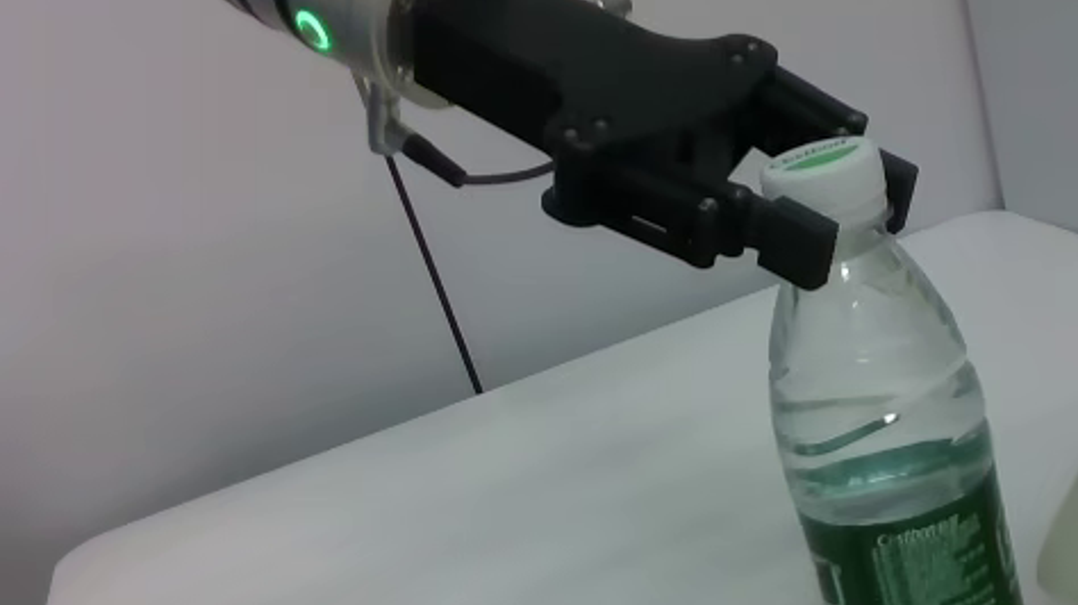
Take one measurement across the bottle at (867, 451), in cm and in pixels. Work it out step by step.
Actual size ≈ 5.8 cm
Edges: (786, 467), (987, 428)
Size in pixels = √((987 − 786)² + (467 − 428)²) = 205 px
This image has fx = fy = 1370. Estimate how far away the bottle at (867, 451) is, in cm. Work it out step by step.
Distance = focal length × actual size ÷ size in pixels = 1370 × 5.8 ÷ 205 = 38.8 cm
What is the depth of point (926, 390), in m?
0.38
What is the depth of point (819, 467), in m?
0.39
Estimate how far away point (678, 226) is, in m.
0.36
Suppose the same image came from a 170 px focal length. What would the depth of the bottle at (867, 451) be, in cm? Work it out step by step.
Distance = focal length × actual size ÷ size in pixels = 170 × 5.8 ÷ 205 = 4.8 cm
